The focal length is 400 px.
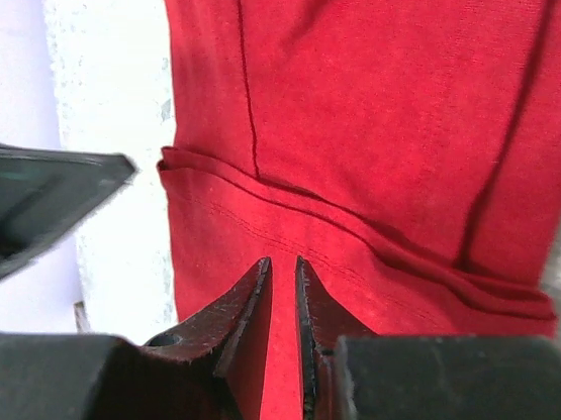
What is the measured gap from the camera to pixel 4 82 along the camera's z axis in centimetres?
56.3

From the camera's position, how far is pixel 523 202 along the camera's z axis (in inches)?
4.70

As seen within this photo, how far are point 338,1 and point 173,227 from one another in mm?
205

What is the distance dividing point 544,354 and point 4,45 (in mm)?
690

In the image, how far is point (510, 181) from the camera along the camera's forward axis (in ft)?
0.398

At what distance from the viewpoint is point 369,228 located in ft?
0.527

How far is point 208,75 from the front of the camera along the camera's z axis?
0.768 feet

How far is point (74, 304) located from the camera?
2.486ft

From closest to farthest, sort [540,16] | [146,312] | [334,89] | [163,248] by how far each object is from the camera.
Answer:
[540,16]
[334,89]
[163,248]
[146,312]

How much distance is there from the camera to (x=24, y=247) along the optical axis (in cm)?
21.4

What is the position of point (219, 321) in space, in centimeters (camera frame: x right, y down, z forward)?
(-1.3, 2.4, 8.6)

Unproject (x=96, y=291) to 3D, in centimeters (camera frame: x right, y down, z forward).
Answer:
(-28.4, 12.6, 62.1)

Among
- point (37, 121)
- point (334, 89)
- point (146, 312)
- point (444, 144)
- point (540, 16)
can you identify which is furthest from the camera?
point (37, 121)

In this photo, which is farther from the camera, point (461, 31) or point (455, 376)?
point (461, 31)

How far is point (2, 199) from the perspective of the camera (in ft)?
0.692

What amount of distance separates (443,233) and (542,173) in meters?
0.037

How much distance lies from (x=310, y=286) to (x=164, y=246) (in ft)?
0.926

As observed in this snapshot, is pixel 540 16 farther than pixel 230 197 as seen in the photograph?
No

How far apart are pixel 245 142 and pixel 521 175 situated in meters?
0.139

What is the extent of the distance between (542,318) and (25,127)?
679 millimetres

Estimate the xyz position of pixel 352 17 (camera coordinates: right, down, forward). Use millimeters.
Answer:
(28, -74, 153)

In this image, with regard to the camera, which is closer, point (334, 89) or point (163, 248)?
point (334, 89)

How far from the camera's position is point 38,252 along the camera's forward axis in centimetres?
22.9
